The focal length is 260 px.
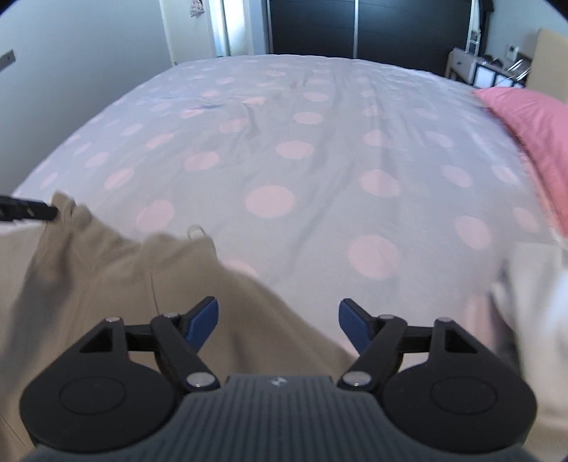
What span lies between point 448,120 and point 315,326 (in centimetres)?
69.3

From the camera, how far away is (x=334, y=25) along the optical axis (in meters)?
1.550

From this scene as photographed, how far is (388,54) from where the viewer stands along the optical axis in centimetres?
159.3

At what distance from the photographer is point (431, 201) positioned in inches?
15.27

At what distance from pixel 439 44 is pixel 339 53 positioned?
0.841 meters

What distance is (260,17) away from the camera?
1.606 m

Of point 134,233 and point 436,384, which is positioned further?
point 134,233

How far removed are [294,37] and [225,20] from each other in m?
0.583

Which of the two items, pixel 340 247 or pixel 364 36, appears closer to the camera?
pixel 340 247

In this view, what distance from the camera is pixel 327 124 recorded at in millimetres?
553

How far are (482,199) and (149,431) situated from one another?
1.799 feet

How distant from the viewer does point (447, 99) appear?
711mm

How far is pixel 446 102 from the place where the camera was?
694 millimetres

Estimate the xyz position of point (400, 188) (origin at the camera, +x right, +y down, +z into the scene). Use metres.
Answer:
(0.200, -0.083, 0.408)

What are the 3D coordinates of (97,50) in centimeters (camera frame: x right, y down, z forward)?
(-132.9, -136.7, 121.5)

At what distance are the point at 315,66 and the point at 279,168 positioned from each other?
73.6 centimetres

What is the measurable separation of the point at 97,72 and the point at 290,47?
5.088ft

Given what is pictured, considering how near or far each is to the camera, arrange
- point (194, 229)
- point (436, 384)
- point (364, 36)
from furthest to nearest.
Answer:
point (364, 36) > point (194, 229) > point (436, 384)

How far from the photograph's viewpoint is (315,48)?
5.758 feet

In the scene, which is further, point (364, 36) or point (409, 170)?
point (364, 36)

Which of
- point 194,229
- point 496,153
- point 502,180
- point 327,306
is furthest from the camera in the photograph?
point 496,153

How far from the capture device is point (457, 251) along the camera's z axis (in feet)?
1.057

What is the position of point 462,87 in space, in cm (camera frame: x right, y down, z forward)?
(82.3, -68.3, 84.8)
